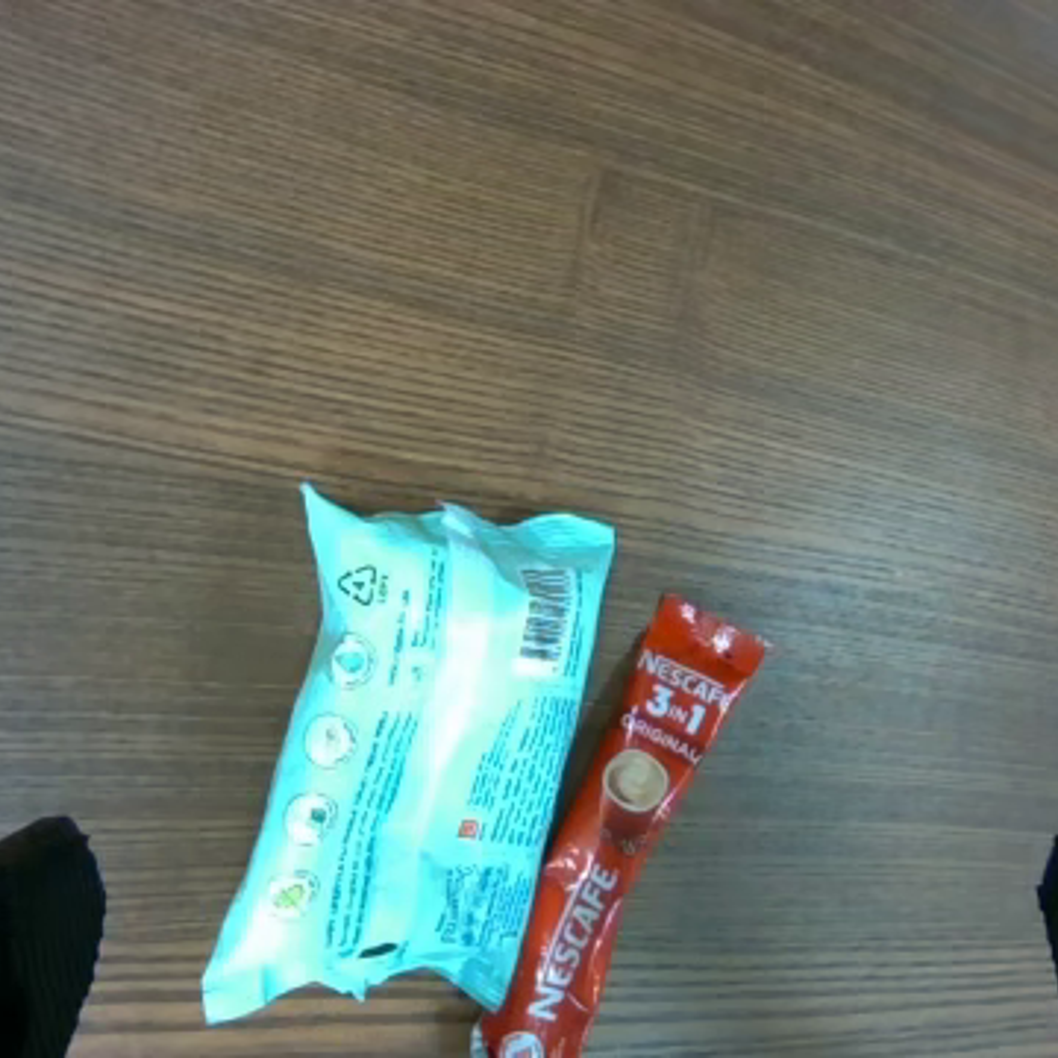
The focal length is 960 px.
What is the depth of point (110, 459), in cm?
22.0
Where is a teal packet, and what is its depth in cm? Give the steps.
Position in the image: (389, 883)
Edges: (360, 998), (460, 509)
Size in pixels = sqrt((460 - 360)**2 + (998 - 509)**2) = 499 px
True size ~ 12.6 cm
Distance = focal length * true size / size in pixels = 960 * 12.6 / 499 = 24.2 cm
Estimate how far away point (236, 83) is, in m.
0.223
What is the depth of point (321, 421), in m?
0.239
